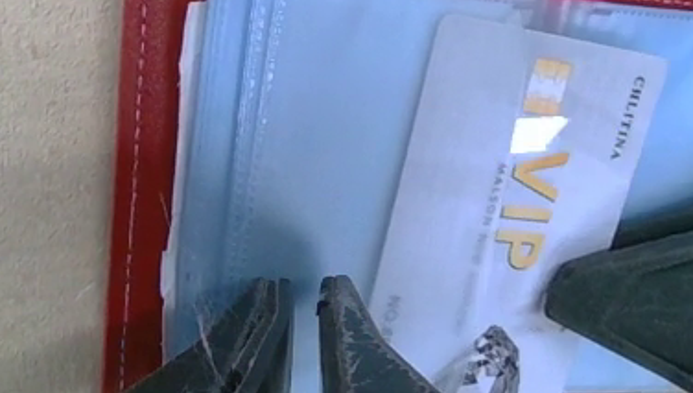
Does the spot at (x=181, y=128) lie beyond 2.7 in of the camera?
yes
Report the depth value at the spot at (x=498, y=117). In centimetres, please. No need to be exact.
I'd say 16 cm.
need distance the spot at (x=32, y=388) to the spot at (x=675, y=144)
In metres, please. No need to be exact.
0.15 m or so.
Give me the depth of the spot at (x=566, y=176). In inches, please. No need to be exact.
It's about 7 in away.
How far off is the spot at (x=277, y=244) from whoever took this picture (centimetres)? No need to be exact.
The camera is 15 cm from the spot at (x=277, y=244).
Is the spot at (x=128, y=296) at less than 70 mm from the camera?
no
